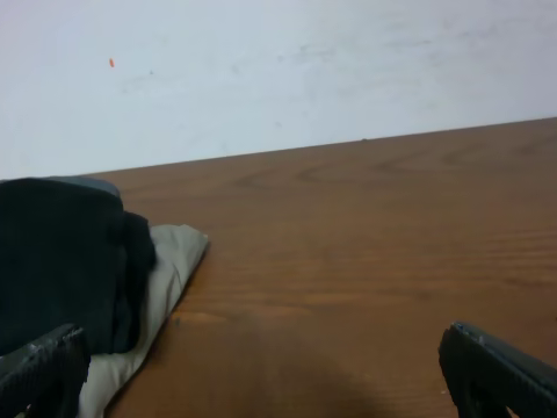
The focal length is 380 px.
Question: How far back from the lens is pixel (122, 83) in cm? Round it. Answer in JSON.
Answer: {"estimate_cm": 55}

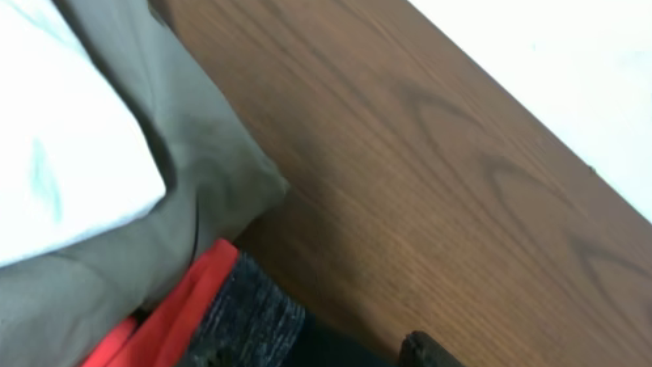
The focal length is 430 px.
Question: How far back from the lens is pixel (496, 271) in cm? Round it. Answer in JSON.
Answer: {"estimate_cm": 30}

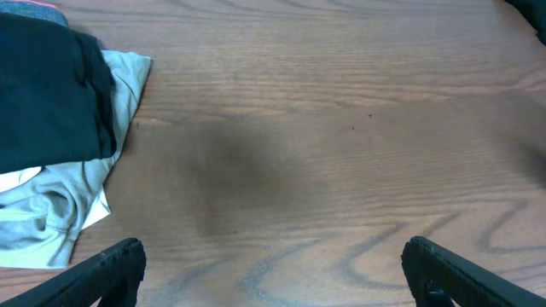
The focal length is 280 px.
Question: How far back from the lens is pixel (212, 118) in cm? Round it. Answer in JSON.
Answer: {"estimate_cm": 39}

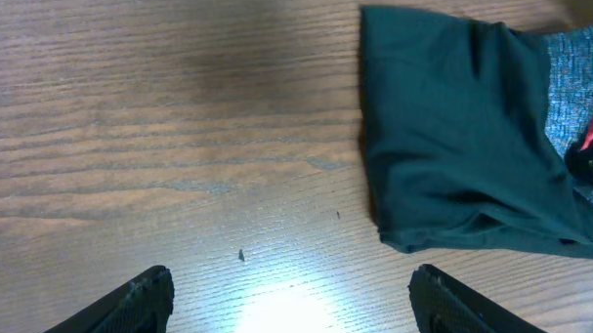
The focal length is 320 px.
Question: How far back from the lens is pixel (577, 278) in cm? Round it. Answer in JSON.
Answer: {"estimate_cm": 28}

